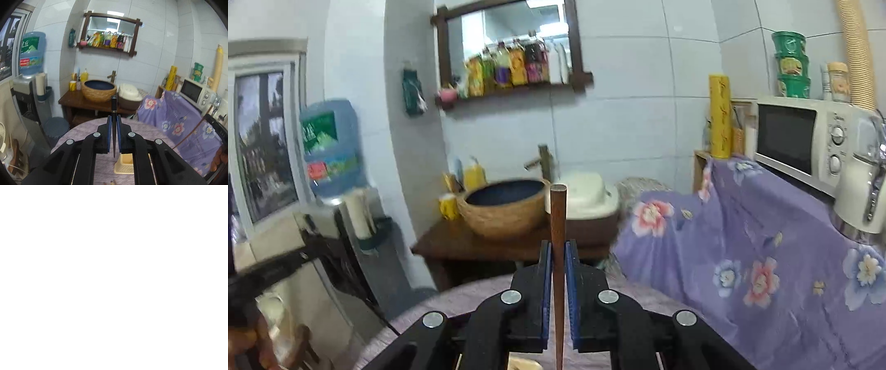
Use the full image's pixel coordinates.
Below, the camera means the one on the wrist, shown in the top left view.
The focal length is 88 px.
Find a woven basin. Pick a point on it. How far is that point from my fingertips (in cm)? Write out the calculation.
Where the fingertips would meet: pixel (114, 118), depth: about 13.1 cm
Woven basin: pixel (99, 91), depth: about 77.1 cm
Forward = object depth - fingertip depth = 77.1 - 13.1 = 64.0 cm
Right of the fingertips: about -12.6 cm
Down from the fingertips: about -7.3 cm
Straight-line distance = sqrt(forward^2 + right^2 + down^2) = sqrt(64.0^2 + (-12.6)^2 + (-7.3)^2) = 65.6 cm
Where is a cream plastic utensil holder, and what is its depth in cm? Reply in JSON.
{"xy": [125, 165], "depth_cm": 22.1}
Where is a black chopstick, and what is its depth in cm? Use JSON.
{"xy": [114, 105], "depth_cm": 11.9}
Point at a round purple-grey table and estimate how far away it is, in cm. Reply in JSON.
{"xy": [88, 131], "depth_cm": 50.6}
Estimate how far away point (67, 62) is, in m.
0.809
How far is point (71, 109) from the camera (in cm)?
83.1
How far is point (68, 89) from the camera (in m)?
0.983
